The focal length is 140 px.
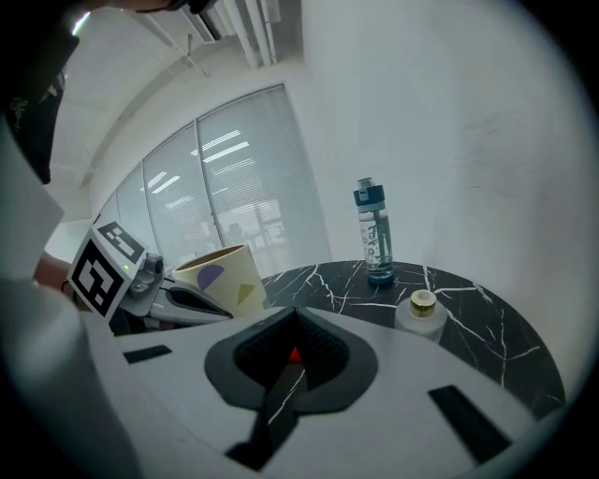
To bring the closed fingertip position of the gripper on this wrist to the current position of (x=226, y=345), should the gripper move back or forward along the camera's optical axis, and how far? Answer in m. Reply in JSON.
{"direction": "back", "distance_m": 0.058}

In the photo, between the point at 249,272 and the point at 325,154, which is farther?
the point at 325,154

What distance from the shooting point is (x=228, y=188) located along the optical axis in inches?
50.51

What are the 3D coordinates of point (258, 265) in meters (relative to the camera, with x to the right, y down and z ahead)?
(-0.417, 0.279, 1.427)

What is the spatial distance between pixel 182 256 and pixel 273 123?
186.0 centimetres

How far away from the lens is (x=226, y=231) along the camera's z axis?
4.504ft

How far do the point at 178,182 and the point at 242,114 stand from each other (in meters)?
1.054

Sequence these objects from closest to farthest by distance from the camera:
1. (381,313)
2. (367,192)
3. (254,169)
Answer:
(381,313)
(367,192)
(254,169)

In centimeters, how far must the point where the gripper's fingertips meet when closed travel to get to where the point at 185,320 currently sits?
11.8

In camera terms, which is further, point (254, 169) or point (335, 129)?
point (254, 169)

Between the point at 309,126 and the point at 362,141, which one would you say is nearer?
the point at 362,141

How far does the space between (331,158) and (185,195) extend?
1601mm

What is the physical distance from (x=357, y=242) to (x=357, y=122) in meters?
0.989

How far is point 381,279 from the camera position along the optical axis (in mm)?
314

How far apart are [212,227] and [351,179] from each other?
4.771ft

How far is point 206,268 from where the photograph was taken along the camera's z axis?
210mm

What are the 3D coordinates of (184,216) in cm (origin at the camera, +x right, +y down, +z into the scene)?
(-132.2, -25.3, 137.4)

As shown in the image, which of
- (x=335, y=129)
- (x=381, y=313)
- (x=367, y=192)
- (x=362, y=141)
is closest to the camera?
(x=381, y=313)

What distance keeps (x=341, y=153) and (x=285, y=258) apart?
110.6 cm

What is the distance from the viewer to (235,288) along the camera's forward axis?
23.8 cm

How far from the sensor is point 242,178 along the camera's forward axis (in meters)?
1.256

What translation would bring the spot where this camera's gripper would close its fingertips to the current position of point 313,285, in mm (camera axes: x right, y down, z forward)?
(50, 91, 309)

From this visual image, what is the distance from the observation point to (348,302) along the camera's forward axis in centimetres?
29.8

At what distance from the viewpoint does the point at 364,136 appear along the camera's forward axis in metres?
0.721

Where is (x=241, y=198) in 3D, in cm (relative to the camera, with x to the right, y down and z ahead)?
(-55.4, -38.6, 129.7)

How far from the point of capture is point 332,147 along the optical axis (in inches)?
44.04

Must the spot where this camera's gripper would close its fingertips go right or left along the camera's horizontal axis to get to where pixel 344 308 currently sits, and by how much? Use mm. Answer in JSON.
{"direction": "right", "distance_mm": 108}
